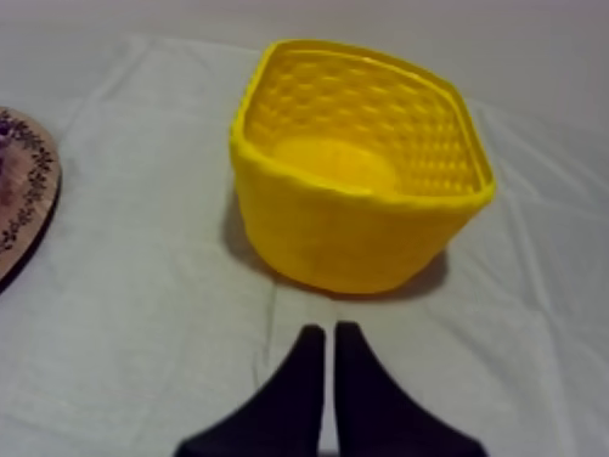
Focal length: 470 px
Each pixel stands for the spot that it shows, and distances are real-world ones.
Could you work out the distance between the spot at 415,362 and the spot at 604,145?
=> 570 mm
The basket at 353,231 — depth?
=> 287 mm
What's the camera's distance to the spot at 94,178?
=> 385 mm
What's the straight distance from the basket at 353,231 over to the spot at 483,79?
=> 461 mm
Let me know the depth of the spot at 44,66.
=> 506 mm
